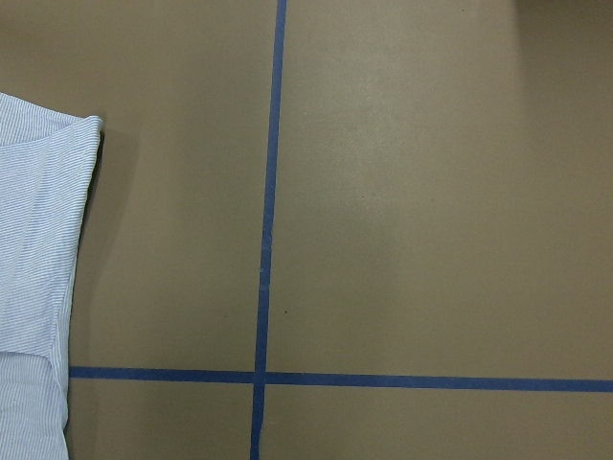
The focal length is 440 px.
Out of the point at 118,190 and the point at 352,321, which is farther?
the point at 118,190

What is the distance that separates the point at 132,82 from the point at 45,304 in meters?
0.23

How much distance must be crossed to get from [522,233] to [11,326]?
47.1 centimetres

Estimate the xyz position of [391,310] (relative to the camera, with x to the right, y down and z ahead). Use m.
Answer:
(0.075, 0.074, 0.397)

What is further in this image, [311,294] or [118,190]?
[118,190]

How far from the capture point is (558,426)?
1.218ft

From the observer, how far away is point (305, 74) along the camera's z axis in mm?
455

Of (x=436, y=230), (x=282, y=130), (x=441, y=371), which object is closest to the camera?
(x=441, y=371)

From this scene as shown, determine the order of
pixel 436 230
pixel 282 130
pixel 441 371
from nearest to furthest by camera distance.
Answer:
pixel 441 371 → pixel 436 230 → pixel 282 130

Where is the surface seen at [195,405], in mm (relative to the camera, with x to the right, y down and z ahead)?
(-97, 153, 383)

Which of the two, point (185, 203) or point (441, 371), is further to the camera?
point (185, 203)

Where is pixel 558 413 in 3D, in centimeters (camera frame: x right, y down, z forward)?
(21.3, 15.7, 37.3)

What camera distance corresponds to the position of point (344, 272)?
40.6cm

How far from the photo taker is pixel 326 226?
0.42m

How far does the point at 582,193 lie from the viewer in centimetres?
41.8

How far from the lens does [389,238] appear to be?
0.41 metres

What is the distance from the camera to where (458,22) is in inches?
18.27

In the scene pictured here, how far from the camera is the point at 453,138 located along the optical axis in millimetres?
434

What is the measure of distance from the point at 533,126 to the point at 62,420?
509 millimetres

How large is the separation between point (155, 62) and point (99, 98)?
69mm

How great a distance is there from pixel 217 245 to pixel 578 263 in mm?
331

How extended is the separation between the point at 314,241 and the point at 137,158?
19.5cm

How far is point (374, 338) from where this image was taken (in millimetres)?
392
